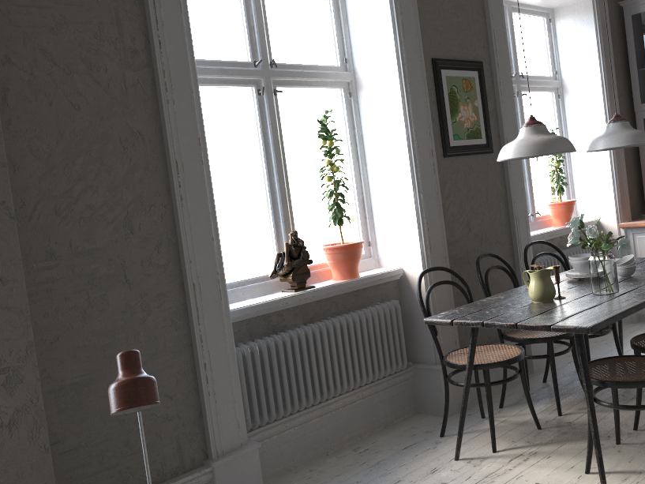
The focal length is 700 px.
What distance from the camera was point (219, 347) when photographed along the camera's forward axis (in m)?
3.19

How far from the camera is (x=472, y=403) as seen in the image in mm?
4327

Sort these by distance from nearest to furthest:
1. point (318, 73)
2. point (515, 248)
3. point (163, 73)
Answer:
1. point (163, 73)
2. point (318, 73)
3. point (515, 248)

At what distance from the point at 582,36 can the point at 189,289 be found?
4296mm

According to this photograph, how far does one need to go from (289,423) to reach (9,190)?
1862 millimetres

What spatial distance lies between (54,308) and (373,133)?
2219mm

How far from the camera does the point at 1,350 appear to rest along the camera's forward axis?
8.03 feet

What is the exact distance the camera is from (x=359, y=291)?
409 centimetres

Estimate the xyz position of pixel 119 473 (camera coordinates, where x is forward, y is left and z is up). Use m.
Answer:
(2.90, 0.81, -0.93)

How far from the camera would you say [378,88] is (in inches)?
165

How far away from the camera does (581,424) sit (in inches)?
146

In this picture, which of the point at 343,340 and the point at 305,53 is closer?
the point at 343,340

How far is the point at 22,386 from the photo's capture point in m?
2.49

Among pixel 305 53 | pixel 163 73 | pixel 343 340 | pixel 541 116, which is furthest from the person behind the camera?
pixel 541 116

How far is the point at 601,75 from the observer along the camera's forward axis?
5.67 m

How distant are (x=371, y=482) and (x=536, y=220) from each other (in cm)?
299

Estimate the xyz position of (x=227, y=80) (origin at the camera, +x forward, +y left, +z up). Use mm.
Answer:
(3765, 504, 865)

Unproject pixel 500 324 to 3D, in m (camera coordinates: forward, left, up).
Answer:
(3.12, -0.80, -0.37)

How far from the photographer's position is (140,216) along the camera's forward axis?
3.00m

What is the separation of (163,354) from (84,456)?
49 cm

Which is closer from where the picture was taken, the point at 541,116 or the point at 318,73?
the point at 318,73

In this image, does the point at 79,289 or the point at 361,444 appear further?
the point at 361,444

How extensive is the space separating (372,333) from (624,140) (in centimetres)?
177
